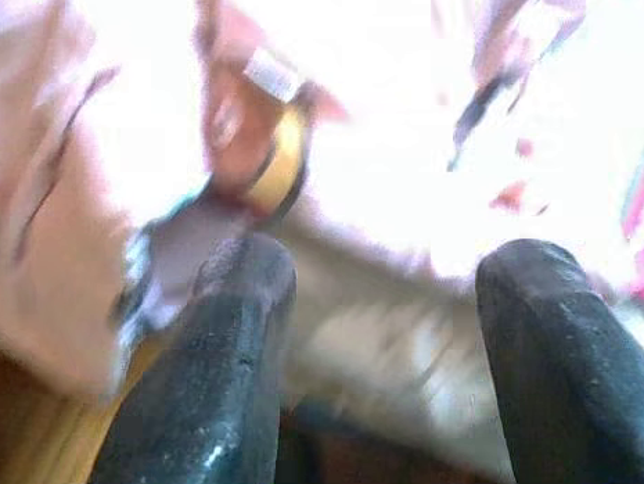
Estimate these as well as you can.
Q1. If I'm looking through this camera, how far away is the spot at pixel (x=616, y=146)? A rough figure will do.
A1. 27 cm

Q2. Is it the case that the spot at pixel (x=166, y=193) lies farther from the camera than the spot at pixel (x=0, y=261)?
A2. No

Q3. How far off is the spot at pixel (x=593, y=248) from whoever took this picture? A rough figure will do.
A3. 24 cm

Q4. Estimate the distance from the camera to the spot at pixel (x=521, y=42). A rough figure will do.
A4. 25 cm

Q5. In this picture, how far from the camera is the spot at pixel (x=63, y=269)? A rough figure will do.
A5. 21 cm

